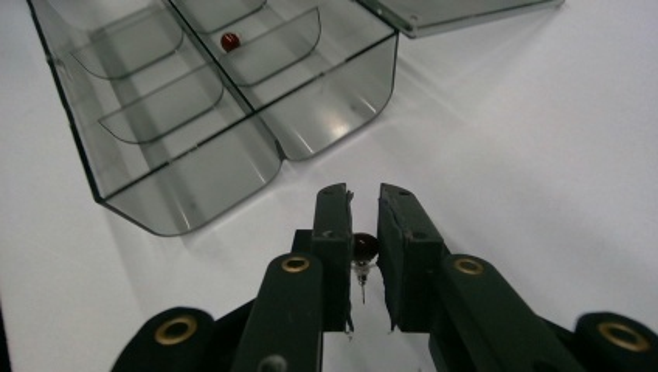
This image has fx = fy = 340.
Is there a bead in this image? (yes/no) yes
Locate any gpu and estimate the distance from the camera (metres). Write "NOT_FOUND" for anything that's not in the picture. NOT_FOUND
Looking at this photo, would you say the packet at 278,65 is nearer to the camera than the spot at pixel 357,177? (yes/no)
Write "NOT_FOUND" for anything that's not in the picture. NOT_FOUND
